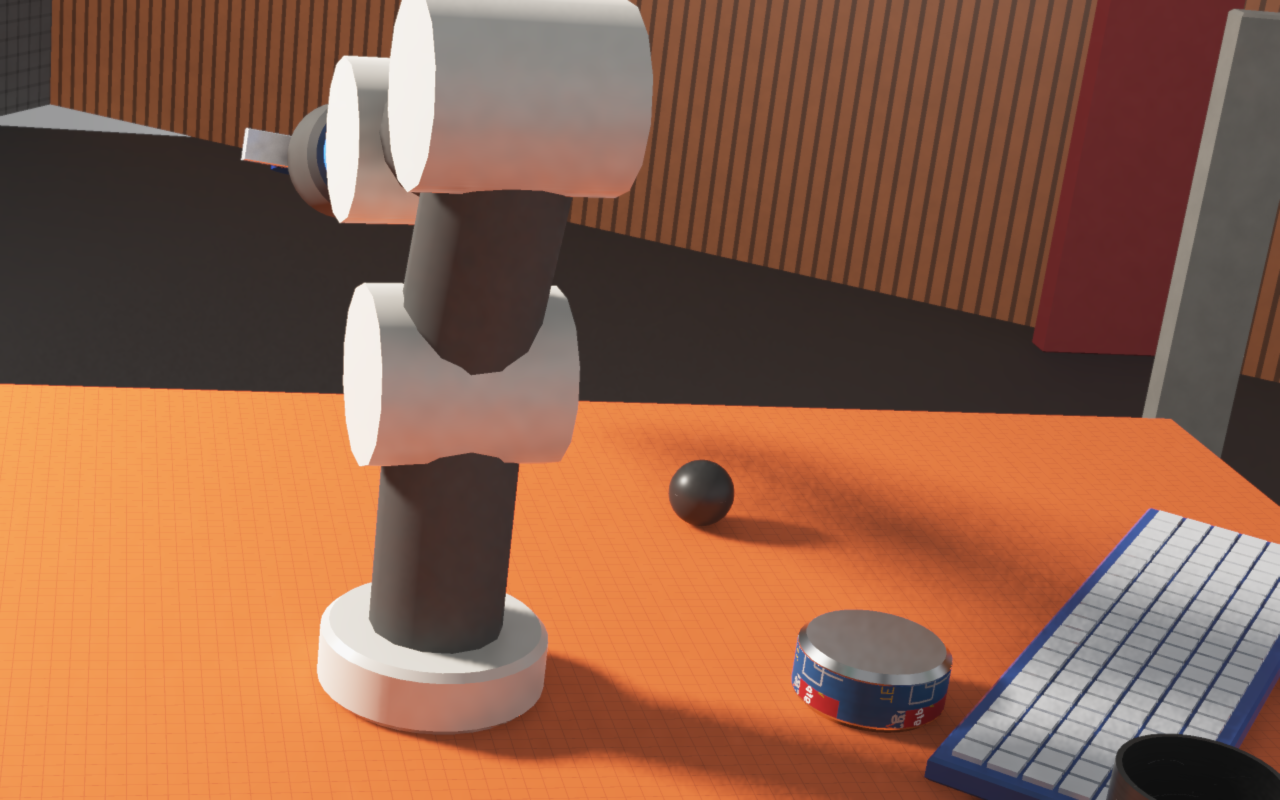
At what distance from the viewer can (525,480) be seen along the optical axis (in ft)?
4.537

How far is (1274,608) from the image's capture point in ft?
4.219

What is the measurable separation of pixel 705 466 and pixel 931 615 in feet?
0.576

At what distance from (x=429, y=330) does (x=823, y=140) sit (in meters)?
3.767

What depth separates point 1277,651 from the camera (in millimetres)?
1234

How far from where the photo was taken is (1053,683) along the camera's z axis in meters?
1.153

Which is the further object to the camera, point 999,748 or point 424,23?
point 999,748

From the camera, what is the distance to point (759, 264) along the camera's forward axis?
4.829 meters

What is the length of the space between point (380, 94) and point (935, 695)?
439 mm

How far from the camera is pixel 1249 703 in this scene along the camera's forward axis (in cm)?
116.5

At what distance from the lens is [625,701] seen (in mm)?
1112

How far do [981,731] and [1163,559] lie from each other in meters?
0.303

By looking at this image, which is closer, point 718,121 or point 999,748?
point 999,748

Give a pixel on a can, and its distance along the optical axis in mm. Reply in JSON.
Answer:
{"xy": [871, 670], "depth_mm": 1102}

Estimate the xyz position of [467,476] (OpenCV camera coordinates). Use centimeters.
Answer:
(-8.5, 3.8, 103.1)

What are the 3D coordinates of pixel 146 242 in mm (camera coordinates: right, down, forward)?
(-1053, -336, 4439)

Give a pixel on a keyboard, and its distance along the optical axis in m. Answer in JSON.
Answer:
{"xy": [1128, 665], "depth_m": 1.186}

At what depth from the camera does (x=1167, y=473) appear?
1.539 metres

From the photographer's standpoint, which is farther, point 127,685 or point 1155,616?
point 1155,616
